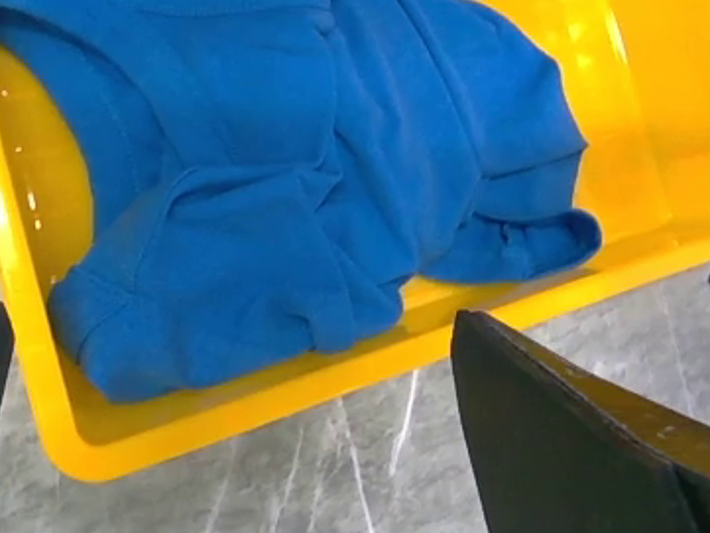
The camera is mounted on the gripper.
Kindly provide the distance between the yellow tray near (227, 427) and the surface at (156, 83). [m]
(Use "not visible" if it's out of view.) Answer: 0.143 m
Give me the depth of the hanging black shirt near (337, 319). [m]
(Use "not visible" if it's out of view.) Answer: not visible
